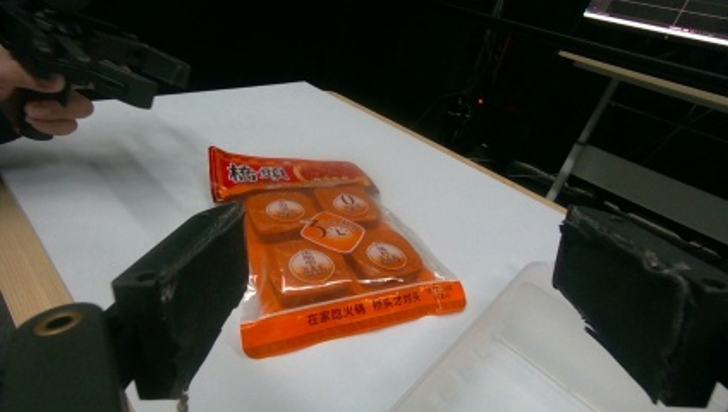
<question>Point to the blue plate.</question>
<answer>Not found</answer>
<question>Locate the packet and estimate the distance from the camera (mm).</question>
<answer>x=330, y=249, 315 mm</answer>
